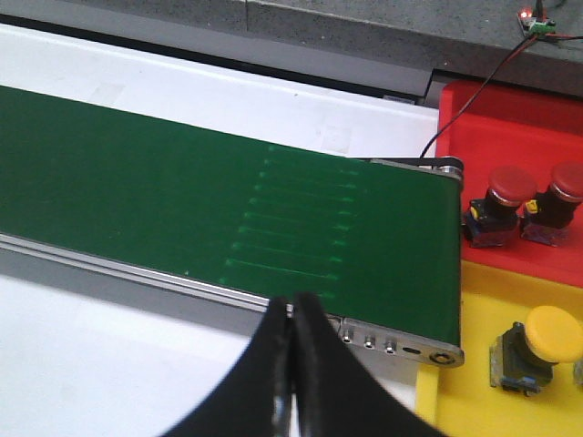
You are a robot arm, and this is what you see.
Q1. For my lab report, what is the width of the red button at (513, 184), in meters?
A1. 0.037 m

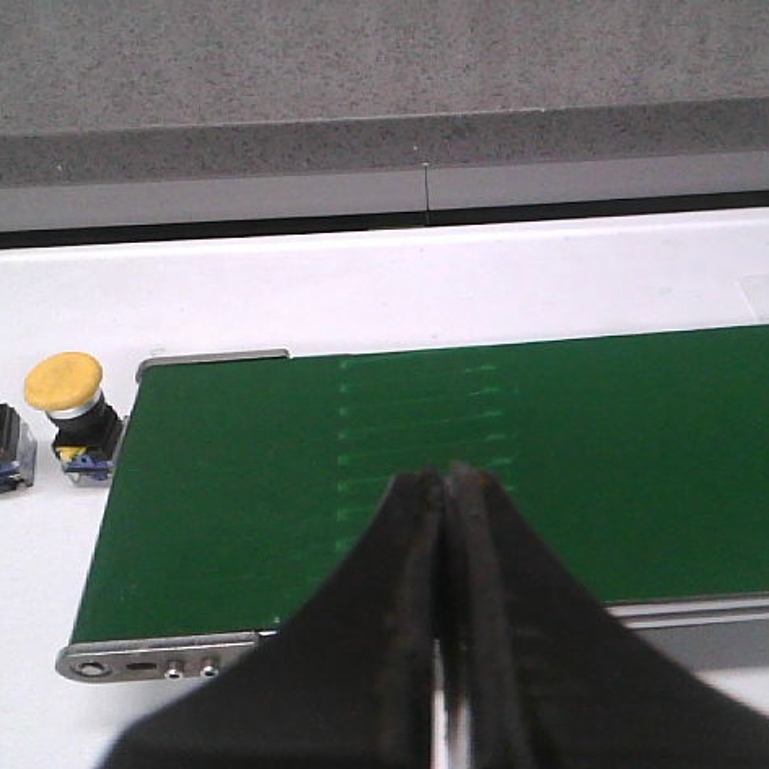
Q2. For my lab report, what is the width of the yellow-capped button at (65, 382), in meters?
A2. 0.036 m

